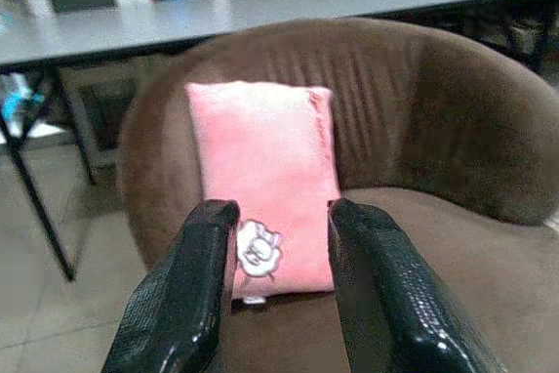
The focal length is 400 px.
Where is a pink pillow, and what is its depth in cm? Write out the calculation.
Location: (262, 132)
Edge pixels: (258, 83), (276, 293)
Span in pixels = sqrt((276 - 258)^2 + (293 - 83)^2) = 211 px
Actual span ≈ 36.3 cm
Depth = focal length * actual span / span in pixels = 400 * 36.3 / 211 = 68.8 cm
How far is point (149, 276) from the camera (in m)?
0.072
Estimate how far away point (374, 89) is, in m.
0.864
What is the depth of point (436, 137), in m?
0.843
